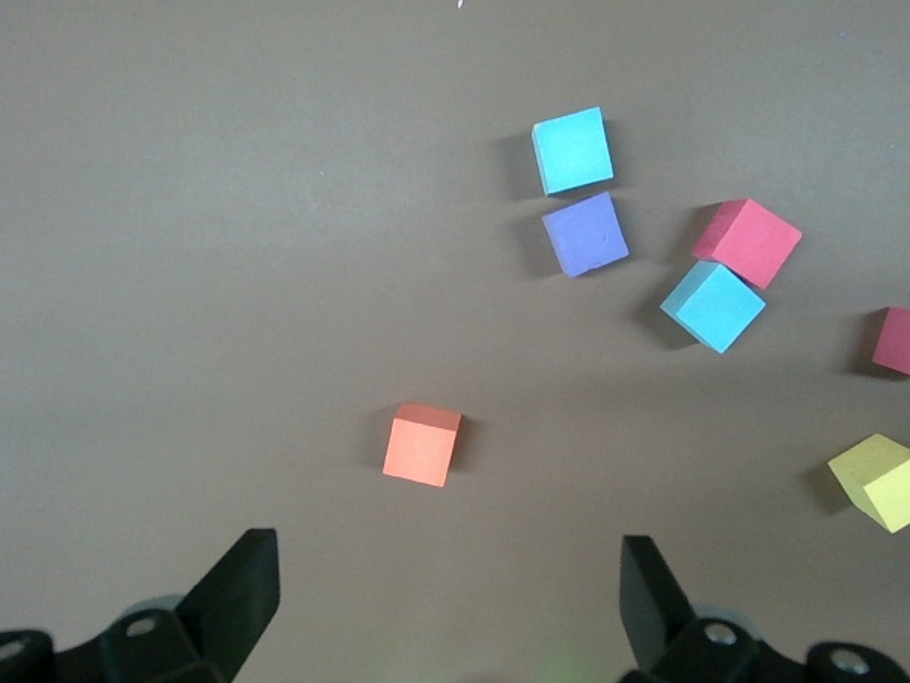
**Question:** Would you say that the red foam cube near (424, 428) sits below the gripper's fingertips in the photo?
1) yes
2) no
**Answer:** 2

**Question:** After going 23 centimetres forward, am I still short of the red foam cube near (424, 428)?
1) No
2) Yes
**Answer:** 2

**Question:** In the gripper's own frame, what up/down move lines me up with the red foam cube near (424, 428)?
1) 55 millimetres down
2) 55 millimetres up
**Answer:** 1

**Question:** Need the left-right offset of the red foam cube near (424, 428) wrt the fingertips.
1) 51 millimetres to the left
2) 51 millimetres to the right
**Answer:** 1

